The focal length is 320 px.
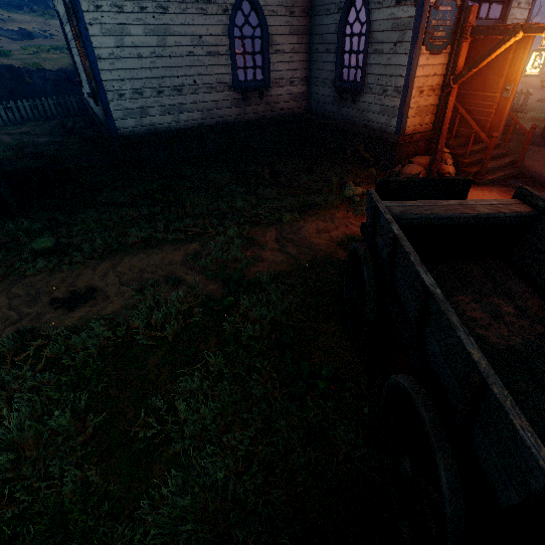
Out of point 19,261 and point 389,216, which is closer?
point 389,216

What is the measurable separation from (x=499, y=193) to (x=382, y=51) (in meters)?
4.27

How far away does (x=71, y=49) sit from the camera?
41.3 feet

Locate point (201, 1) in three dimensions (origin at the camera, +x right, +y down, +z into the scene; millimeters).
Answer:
(-1705, -6594, 7765)

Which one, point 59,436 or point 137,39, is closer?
point 59,436

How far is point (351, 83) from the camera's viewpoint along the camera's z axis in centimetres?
850

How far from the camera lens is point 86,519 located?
245 cm

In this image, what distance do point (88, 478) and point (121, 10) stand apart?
893cm

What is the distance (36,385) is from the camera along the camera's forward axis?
343 cm

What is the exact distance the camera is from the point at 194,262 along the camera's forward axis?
5207 mm

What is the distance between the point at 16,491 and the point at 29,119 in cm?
1848

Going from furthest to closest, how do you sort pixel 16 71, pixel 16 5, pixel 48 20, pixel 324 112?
pixel 16 5, pixel 48 20, pixel 16 71, pixel 324 112

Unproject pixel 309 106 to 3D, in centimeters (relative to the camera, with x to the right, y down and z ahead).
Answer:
(122, -546, 1038)

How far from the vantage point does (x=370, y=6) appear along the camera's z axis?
729 centimetres

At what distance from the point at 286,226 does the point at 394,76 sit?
184 inches

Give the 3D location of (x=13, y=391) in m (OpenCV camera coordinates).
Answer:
(-2.63, 1.21, 3.40)

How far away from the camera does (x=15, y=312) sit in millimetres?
4414

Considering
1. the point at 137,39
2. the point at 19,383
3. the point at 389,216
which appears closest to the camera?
the point at 389,216

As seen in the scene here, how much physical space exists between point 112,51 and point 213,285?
661 centimetres

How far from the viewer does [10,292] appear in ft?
15.7

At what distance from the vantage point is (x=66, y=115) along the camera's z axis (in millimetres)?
16327

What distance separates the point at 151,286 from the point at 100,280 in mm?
857

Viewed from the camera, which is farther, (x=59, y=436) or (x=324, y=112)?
(x=324, y=112)
